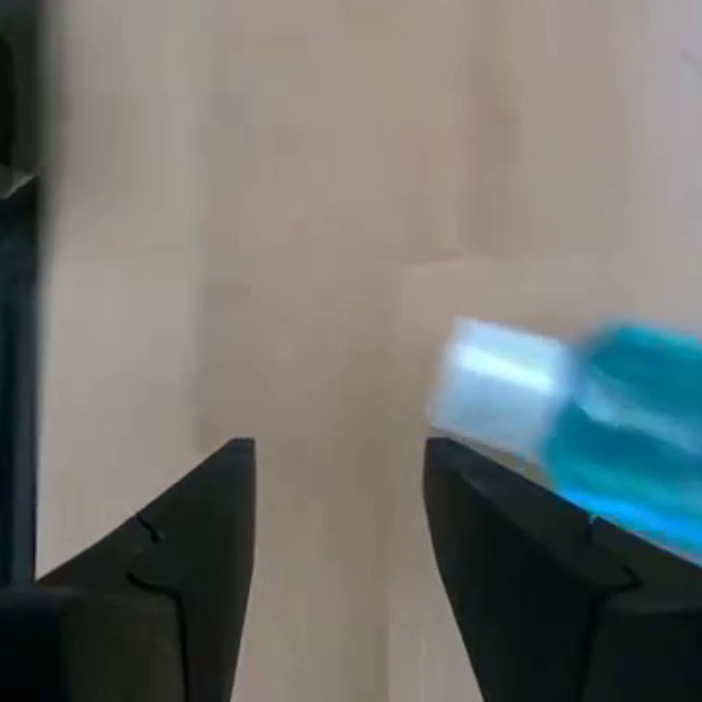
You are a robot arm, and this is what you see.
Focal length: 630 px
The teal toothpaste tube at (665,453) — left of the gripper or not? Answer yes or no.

No.

